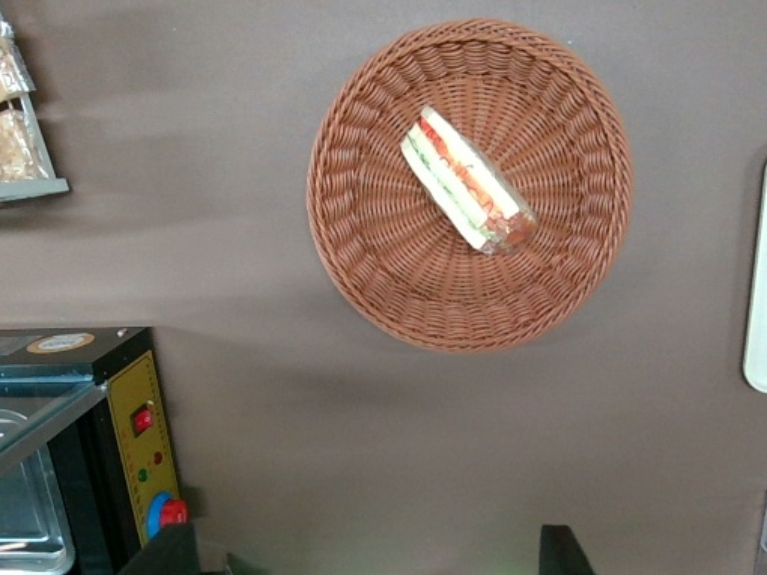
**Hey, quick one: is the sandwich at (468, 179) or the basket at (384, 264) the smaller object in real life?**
the sandwich

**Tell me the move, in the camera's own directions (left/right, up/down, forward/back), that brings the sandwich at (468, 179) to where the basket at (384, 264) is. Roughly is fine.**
left 76 mm; down 54 mm; forward 110 mm

